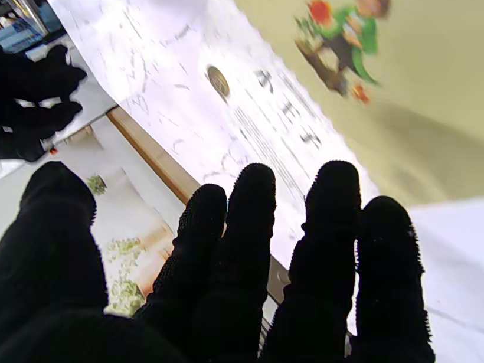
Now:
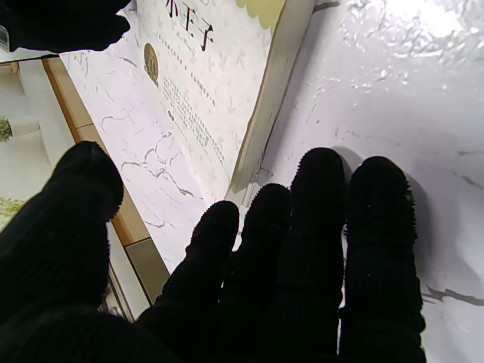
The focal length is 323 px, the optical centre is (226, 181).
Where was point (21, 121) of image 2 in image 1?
[108, 171]
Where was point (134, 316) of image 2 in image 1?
hidden
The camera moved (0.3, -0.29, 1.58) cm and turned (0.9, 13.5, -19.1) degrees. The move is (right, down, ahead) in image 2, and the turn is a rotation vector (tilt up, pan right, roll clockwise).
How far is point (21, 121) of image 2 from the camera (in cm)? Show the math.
Match in image 1: (108, 171)
Lens distortion: small
With the camera's turn undone = (108, 171) rotated by (-0.9, -13.5, 19.1) degrees = (24, 119)
Disparity in x = 24 - 21 = 3 px, too small to triangulate
Depth: about 83.9 cm
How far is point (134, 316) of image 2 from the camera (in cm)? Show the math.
Match in image 1: hidden, so can't triangulate
Depth: about 54.9 cm
